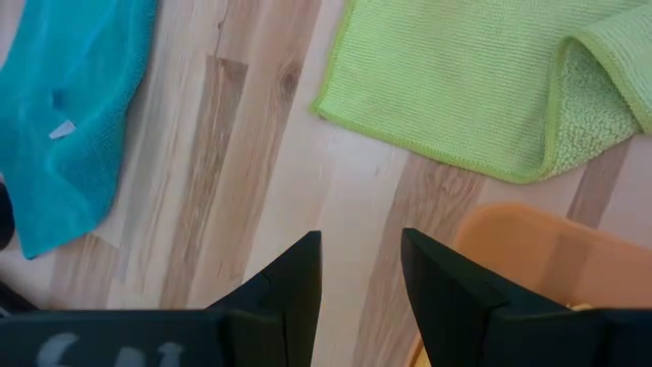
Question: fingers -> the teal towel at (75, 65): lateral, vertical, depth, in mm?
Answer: 242 mm to the left, then 58 mm up, then 220 mm forward

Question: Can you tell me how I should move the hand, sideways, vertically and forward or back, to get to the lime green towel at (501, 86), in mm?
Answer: 86 mm to the right, then 46 mm up, then 96 mm forward

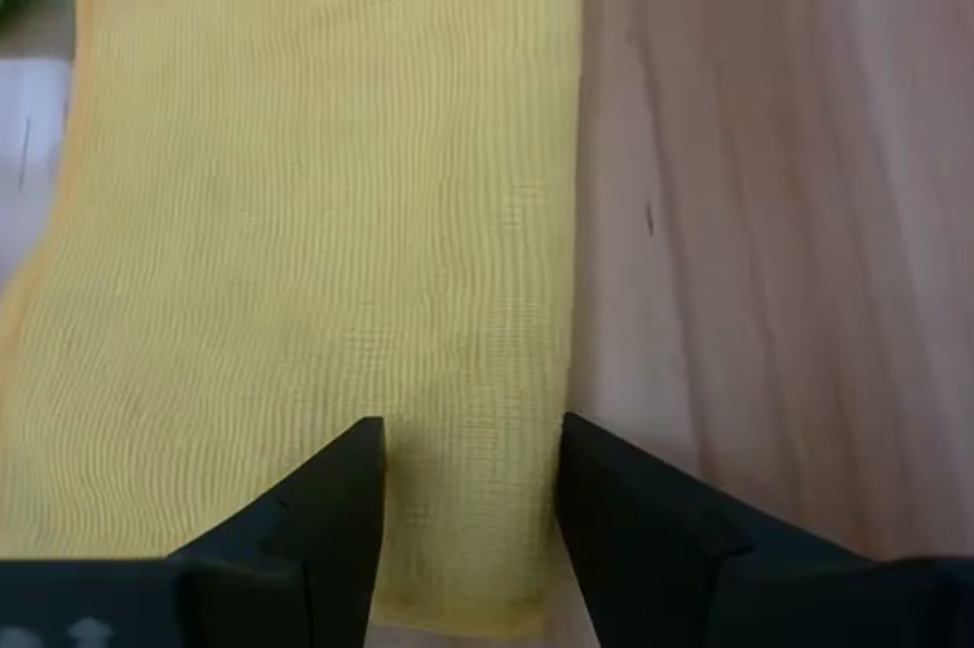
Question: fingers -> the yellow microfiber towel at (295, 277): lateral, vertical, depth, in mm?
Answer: 35 mm to the left, then 23 mm up, then 32 mm forward

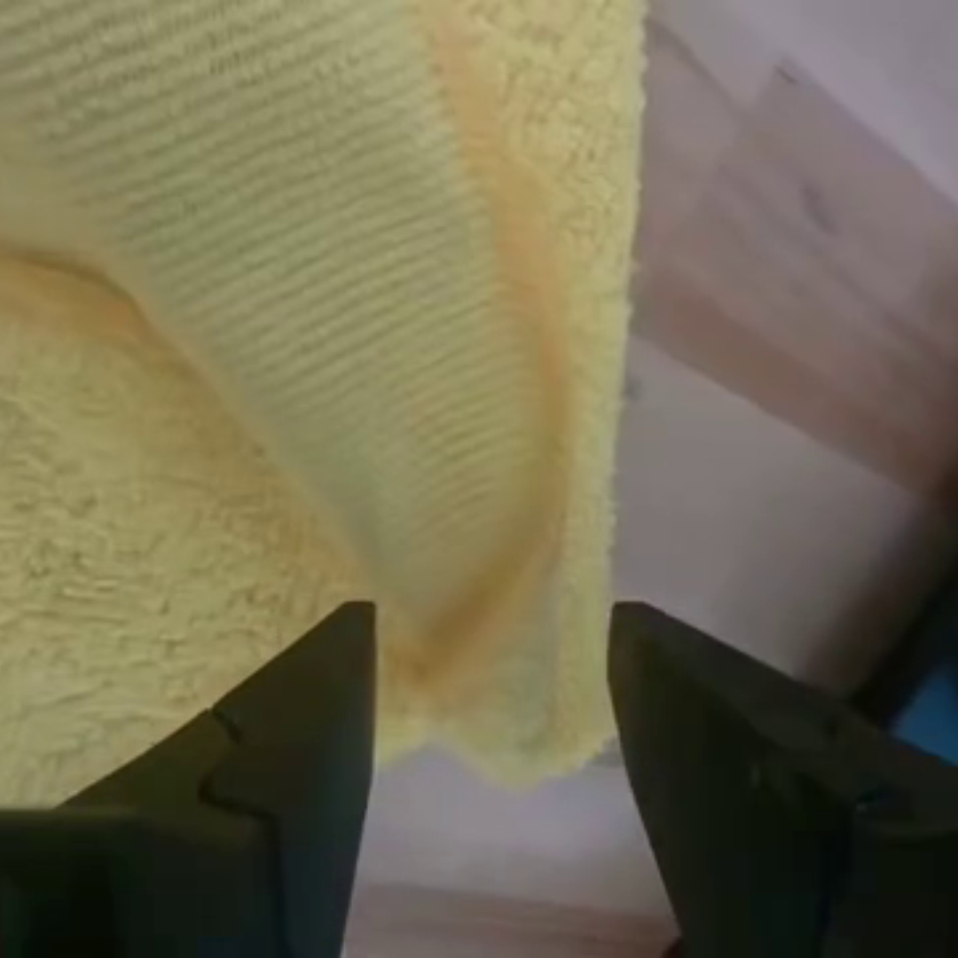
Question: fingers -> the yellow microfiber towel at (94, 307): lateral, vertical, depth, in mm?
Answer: 48 mm to the left, then 40 mm up, then 6 mm forward

